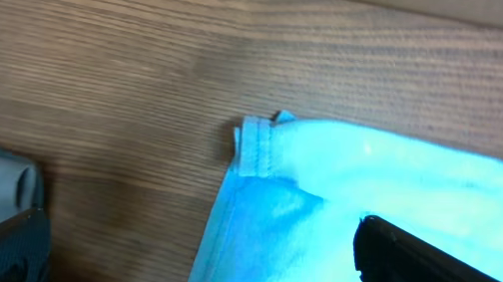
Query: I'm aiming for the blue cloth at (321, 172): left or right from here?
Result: Right.
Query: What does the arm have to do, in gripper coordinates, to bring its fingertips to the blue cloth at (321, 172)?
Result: 0.080 m to the right, then 0.061 m down, then 0.108 m forward.
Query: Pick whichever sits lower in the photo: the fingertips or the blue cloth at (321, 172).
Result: The fingertips.
